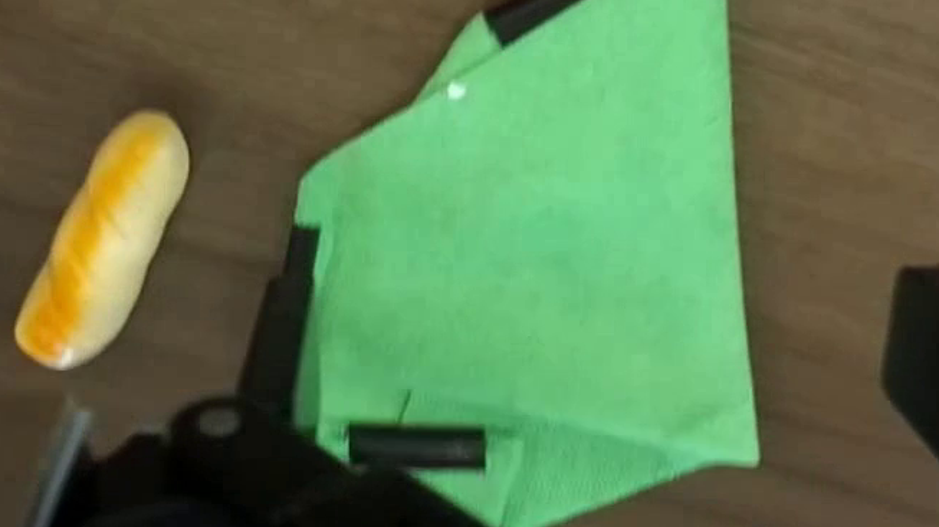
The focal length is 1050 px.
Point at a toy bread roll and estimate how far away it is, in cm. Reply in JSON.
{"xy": [102, 241], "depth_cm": 35.0}
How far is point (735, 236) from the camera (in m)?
0.36
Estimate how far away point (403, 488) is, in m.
0.10
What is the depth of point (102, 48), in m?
0.36
